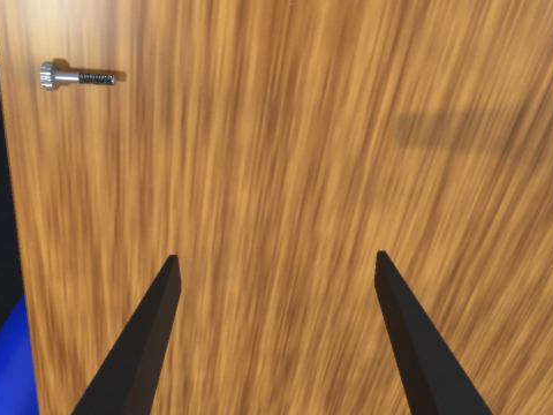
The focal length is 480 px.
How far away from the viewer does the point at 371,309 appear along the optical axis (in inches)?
13.71

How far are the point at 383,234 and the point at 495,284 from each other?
0.317 ft

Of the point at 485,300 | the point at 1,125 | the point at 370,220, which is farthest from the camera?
the point at 1,125

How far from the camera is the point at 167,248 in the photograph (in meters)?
0.317

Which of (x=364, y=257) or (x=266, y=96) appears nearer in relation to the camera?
(x=266, y=96)

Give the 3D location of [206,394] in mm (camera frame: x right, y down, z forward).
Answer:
(-56, 150, 388)

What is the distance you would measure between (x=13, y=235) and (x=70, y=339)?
828 millimetres

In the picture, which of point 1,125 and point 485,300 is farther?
point 1,125

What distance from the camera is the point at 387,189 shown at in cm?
29.9

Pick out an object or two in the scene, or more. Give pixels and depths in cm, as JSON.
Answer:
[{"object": "bolt", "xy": [59, 77], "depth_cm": 25.0}]

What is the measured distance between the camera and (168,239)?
1.028 ft

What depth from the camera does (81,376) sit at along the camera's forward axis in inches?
14.71

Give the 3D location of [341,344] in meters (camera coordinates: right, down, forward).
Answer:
(0.049, 0.103, 0.365)

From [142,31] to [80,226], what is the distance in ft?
0.423

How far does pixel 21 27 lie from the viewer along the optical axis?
0.247 metres

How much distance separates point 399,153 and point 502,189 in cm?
7.4

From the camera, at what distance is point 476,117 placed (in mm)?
277

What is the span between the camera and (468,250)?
324mm
